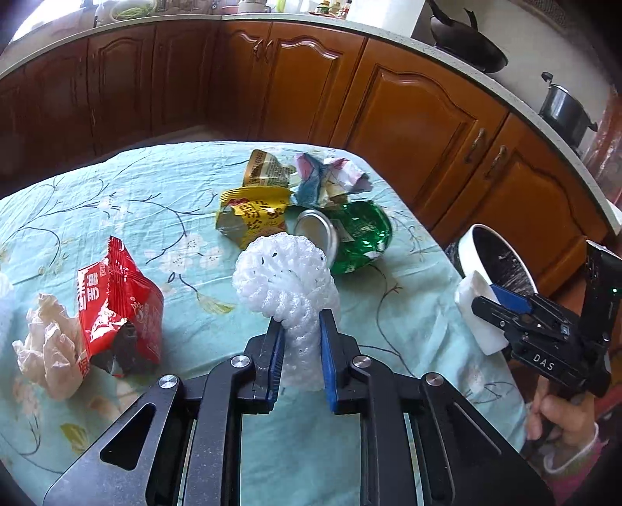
> So how far away from us is the surface at x=407, y=204 in this picture?
68.2 cm
> So how far away from us is the surface at x=213, y=228 in this picture?
20.9 cm
> So how far away from us is the surface at x=357, y=123 in this picture?
66.7 cm
> So how far away from us is the surface at x=286, y=131 in this picture?
88.3 cm
> So how far away from us is the surface at x=433, y=402 in this picture?
5.5 cm
> So how far away from us is the surface at x=203, y=229 in this picture?
20.6 cm
> Measure how far the surface at x=286, y=131 and the surface at x=357, y=123 are from each other.
33.1 cm
> Give me the range from the camera to the surface at x=475, y=129.
42.4 cm
